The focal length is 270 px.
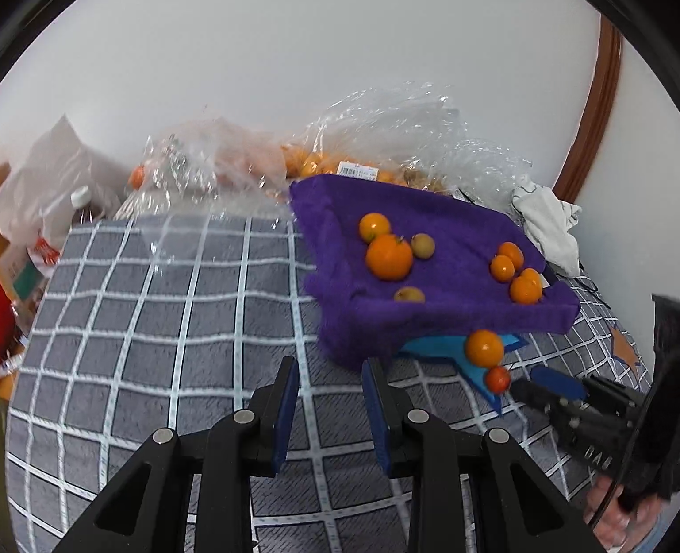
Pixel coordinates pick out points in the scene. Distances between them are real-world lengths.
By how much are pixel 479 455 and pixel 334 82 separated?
18.83 inches

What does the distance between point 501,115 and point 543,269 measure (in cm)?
35.7

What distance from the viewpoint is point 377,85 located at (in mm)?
375

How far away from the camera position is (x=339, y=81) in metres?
0.36

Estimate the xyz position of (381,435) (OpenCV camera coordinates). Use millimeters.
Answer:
(13, 48, 72)

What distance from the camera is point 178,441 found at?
0.06 meters

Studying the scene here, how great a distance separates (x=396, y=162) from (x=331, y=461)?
0.43 m

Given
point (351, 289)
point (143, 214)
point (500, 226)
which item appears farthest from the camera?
point (500, 226)

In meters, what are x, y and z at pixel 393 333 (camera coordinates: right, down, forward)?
(0.036, 0.037, 0.176)

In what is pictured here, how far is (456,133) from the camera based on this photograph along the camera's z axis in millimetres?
423

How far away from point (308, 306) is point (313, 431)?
96 mm

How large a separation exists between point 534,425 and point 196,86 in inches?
23.59

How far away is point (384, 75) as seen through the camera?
1.194ft

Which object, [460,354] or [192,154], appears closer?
[460,354]

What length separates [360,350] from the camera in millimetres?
171

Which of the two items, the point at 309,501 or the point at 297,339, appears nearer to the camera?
the point at 309,501

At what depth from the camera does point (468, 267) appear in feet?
0.99

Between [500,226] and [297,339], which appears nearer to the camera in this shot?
[297,339]

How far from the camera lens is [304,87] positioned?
35.7 cm

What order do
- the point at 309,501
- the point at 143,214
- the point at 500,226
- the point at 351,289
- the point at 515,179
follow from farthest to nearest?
the point at 515,179
the point at 500,226
the point at 143,214
the point at 351,289
the point at 309,501

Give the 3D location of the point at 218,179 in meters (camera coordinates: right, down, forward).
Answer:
(-0.128, -0.106, 0.258)

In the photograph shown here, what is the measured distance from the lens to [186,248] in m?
0.22

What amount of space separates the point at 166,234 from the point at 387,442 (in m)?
0.25
